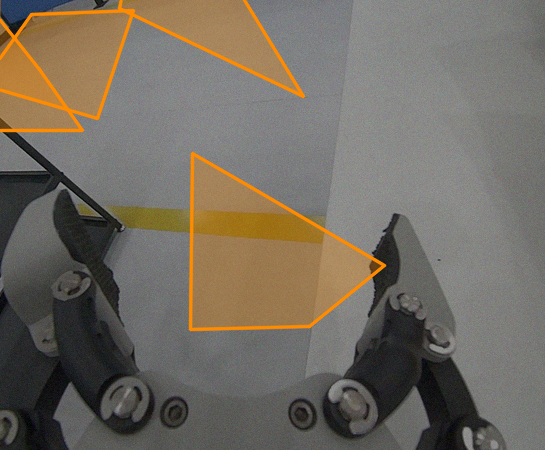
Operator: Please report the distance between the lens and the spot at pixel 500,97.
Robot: roughly 0.232 metres
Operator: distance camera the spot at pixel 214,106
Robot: roughly 1.399 metres
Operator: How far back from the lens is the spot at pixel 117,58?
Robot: roughly 1.919 metres
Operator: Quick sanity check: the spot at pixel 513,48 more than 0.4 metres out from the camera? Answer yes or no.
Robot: no
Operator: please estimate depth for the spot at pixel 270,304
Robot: roughly 0.900 metres
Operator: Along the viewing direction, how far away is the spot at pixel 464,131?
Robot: roughly 0.222 metres
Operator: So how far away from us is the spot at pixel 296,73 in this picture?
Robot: roughly 1.391 metres
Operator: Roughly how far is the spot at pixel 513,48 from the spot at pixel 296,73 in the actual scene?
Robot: roughly 1.269 metres
